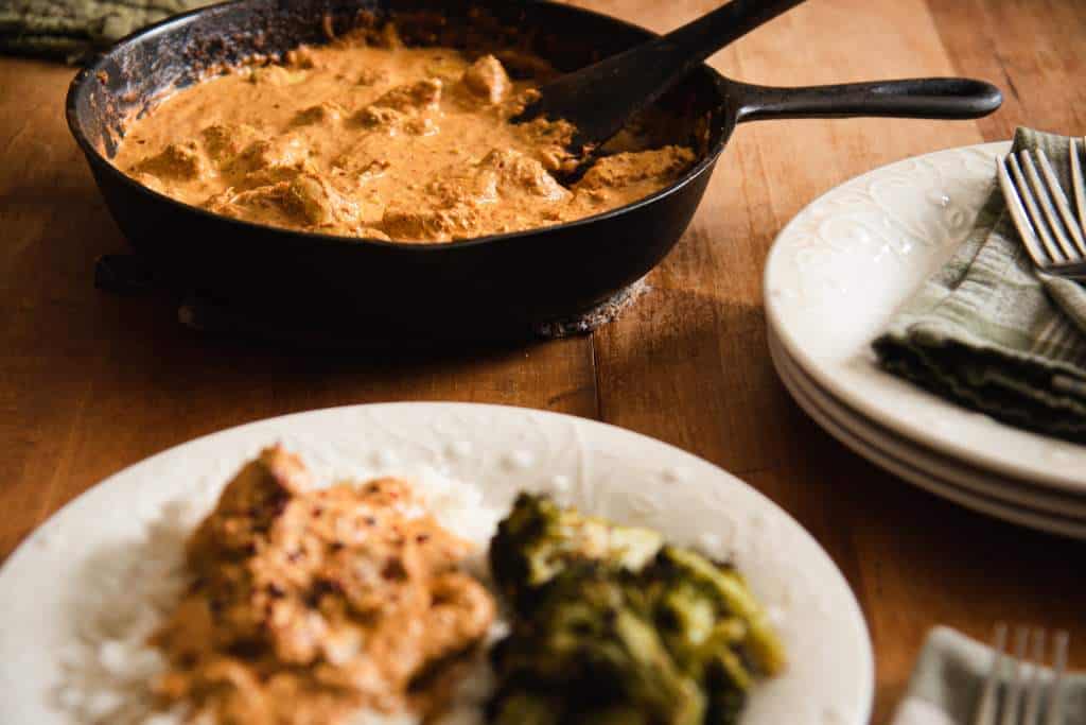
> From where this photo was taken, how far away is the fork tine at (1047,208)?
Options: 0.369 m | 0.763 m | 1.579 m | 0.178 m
0.763 m
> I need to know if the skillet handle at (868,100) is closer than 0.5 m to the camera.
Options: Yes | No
No
